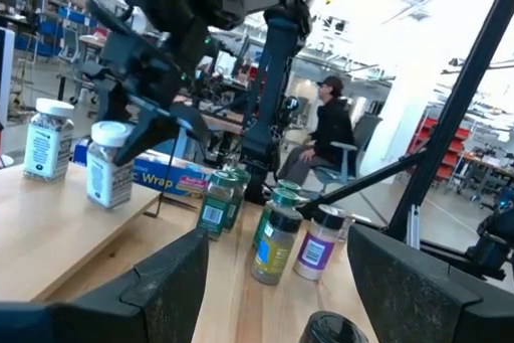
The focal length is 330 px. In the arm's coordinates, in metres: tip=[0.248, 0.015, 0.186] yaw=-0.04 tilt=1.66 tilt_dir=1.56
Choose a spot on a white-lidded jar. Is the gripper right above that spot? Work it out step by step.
White-lidded jar: at (109, 177)
Where the gripper would land: below the picture
Error right in the picture ≈ -0.162 m
Error up in the picture ≈ 0.302 m
Picture right, in the arm's axes = (cos(yaw), sin(yaw)) = (cos(-0.04), sin(-0.04)) = (0.999, -0.040)
Picture up, in the arm's axes = (-sin(yaw), cos(yaw)) = (0.040, 0.999)
Move = error right · picture right + error up · picture up = -0.162 · (0.999, -0.040) + 0.302 · (0.040, 0.999) = (-0.150, 0.308) m
New position = tip + move = (0.248, 0.015) + (-0.150, 0.308) = (0.098, 0.323) m
Length of the move = √((-0.150)² + 0.308²) = 0.343 m
Lined up (within 0.02 m)? 0.343 ≥ 0.02, so no
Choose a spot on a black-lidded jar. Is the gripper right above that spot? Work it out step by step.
Black-lidded jar: at (333, 341)
Where the gripper would land: below the picture
Error right in the picture ≈ 0.080 m
Error up in the picture ≈ 0.085 m
Picture right, in the arm's axes = (cos(yaw), sin(yaw)) = (cos(-0.04), sin(-0.04)) = (0.999, -0.040)
Picture up, in the arm's axes = (-sin(yaw), cos(yaw)) = (0.040, 0.999)
Move = error right · picture right + error up · picture up = 0.080 · (0.999, -0.040) + 0.085 · (0.040, 0.999) = (0.083, 0.082) m
New position = tip + move = (0.248, 0.015) + (0.083, 0.082) = (0.331, 0.097) m
Length of the move = √(0.083² + 0.082²) = 0.117 m
Lined up (within 0.02 m)? 0.117 ≥ 0.02, so no
